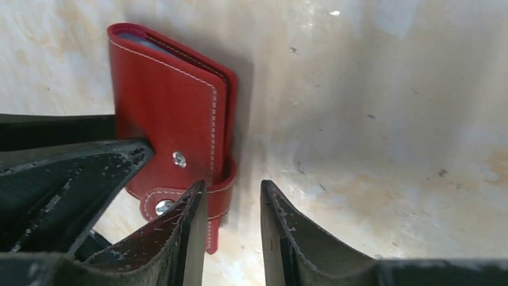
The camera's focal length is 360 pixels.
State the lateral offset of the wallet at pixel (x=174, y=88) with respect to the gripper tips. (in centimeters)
2.5 cm to the left, more or less.
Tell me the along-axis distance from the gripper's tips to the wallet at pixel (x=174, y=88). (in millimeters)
Close to 33 mm.
